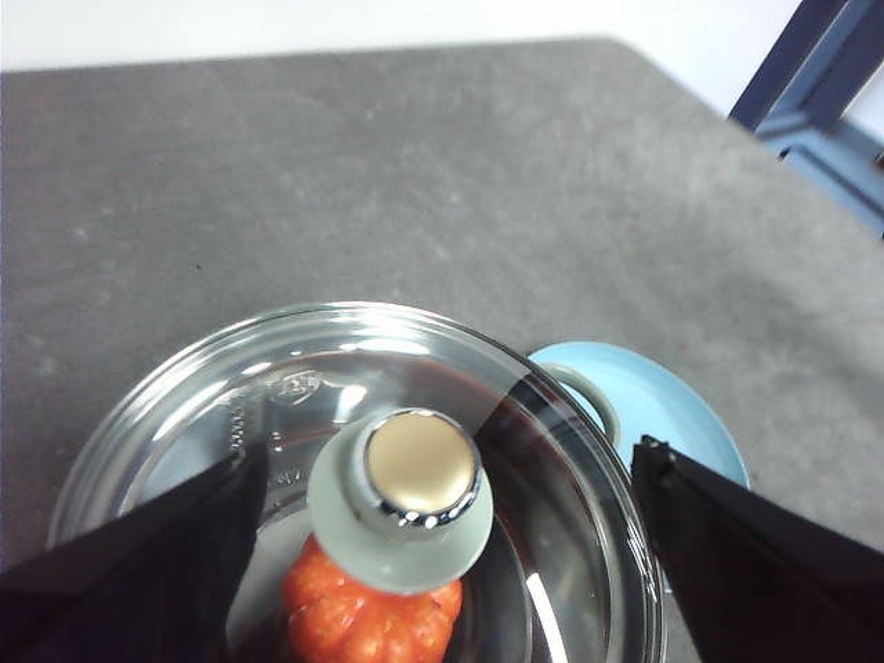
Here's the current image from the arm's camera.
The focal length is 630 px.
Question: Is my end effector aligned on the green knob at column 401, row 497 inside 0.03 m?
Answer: Nope.

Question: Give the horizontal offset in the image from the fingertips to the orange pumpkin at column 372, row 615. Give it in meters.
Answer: Left 0.032 m.

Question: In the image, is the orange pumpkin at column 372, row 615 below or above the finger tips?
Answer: Below.

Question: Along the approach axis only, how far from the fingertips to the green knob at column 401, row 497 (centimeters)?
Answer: 6.1 cm.

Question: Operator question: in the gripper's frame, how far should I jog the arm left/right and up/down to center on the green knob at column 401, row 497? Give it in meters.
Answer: Left 0.017 m and down 0.053 m.

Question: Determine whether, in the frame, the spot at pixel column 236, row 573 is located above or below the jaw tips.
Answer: Below.

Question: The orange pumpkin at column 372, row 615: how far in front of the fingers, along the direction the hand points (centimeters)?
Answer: 7.9 cm.

